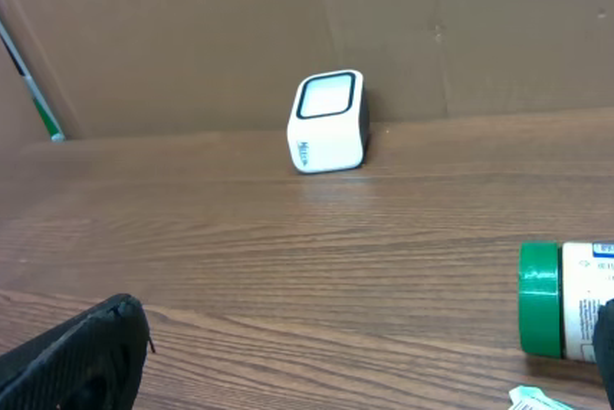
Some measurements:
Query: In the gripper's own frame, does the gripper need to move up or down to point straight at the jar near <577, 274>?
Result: In gripper coordinates, the vertical direction toward the jar near <577, 274> is down.
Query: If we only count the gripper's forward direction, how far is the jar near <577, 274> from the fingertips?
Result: In the gripper's forward direction, the gap from the tips to the jar near <577, 274> measures 13.4 cm.
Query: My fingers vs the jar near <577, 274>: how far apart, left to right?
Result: The left/right displacement of the jar near <577, 274> relative to the tool tip is 11.1 cm right.
